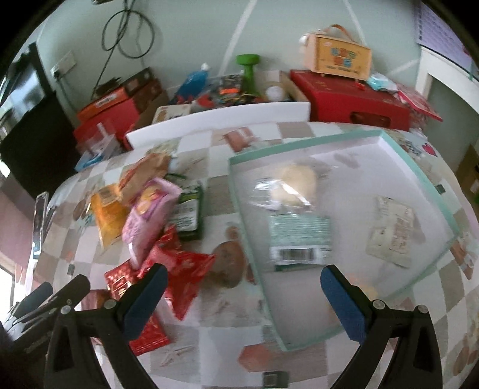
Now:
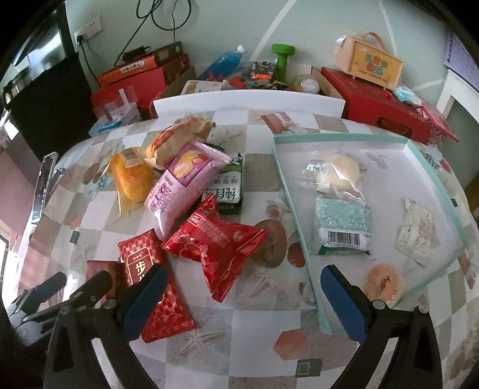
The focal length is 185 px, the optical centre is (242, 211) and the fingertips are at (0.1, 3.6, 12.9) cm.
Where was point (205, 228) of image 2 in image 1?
[160, 259]
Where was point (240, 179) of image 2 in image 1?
[198, 206]
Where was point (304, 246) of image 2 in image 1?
[254, 267]
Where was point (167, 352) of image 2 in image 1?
[151, 364]
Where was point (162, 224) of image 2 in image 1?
[134, 255]
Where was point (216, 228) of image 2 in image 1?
[168, 258]
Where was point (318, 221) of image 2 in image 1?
[270, 239]
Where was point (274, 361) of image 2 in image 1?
[241, 373]
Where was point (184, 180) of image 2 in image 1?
[145, 216]
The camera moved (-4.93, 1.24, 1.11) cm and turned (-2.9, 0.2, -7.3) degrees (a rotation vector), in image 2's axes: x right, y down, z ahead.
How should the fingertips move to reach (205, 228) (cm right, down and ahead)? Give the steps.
In image 1: (160, 259)
Lens distortion: too large to triangulate
Depth by eye ≈ 13.6 cm
Right of the camera = (x - centre x) · depth / focal length = (205 - 242) · 13.6 / 185 = -2.7 cm
Down from the camera = (y - centre y) · depth / focal length = (228 - 211) · 13.6 / 185 = 1.2 cm
From the fingertips = (right, down, depth) - fingertips = (-2.7, 1.2, 13.6) - (0.1, 3.6, 12.9) = (-2.8, -2.4, 0.7) cm
If I closed now, would that point be between the fingertips? no
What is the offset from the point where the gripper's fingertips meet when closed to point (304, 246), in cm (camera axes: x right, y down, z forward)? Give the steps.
In image 1: (254, 267)
Lens distortion: small
Without the rotation = (254, 267) rotated by (2.9, -0.2, 7.3) degrees = (247, 258)
Shift in x = 247 - 304 = -57 px
Pixels from centre = 247 - 242 = 5 px
Depth = (focal length · move right - pixels from centre · move ahead) / shift = (185 · (-4.93) - 5 · 1.11) / (-57) = (-912.05 - 5.55) / (-57) = -917.6 / (-57) = 16.1 cm
Right of the camera ≈ 5.6 cm
Down from the camera ≈ 3.2 cm
From the fingertips = (right, down, depth) - fingertips = (5.6, 3.2, 16.1) - (0.1, 3.6, 12.9) = (5.5, -0.4, 3.2) cm
If I closed now, would that point be between the fingertips? no
